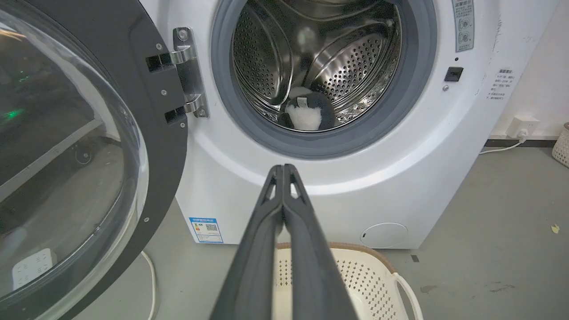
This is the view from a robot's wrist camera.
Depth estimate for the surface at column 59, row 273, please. ~24.7 cm
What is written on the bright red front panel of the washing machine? The front panel is white, not red.
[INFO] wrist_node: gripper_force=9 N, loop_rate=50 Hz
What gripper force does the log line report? The log line reports a gripper force of 9 N.
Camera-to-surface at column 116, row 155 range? ~27.2 cm
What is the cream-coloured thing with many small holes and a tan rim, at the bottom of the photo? It is a plastic laundry basket.
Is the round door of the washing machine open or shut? It is wide open.
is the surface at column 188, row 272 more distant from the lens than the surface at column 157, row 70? yes
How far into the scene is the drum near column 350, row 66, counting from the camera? ~69.6 cm
